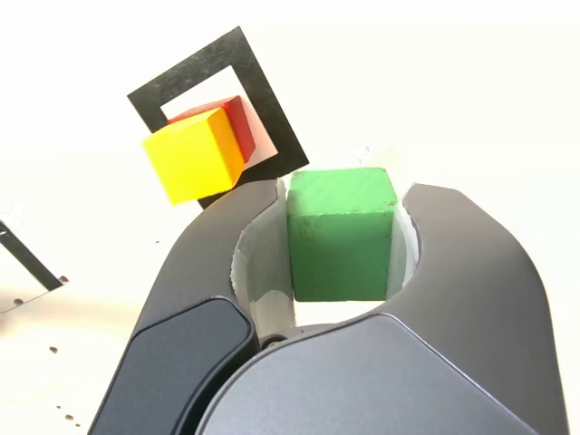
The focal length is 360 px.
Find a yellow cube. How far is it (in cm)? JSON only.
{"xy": [194, 153], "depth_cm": 19.0}
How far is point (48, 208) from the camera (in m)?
0.305
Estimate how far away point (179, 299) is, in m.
0.076
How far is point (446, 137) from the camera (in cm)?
25.9
